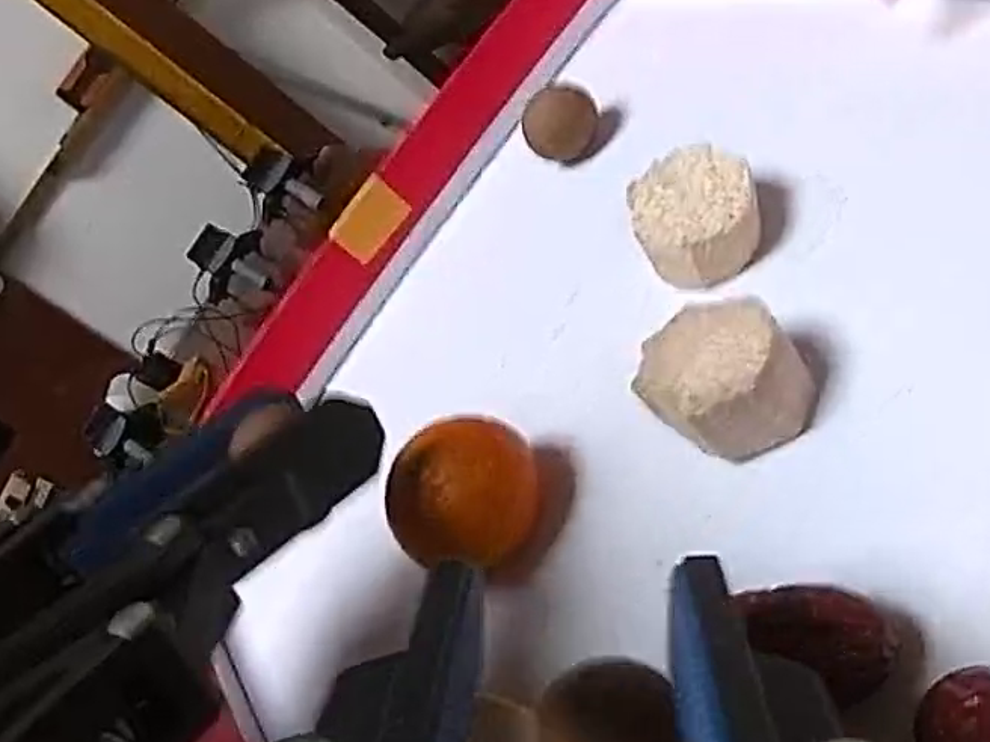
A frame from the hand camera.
Jaw opening for the tan chunk at <725, 373> (cm)? Format: JSON

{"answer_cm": 2.5}

I want to know how far the tan chunk at <725, 373> is from the camera. I need it in cm. Format: JSON

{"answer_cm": 15.6}

I'd like the distance from the camera to the dark red fruit at <984, 733>. I need it in cm. Format: JSON

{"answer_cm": 9.9}

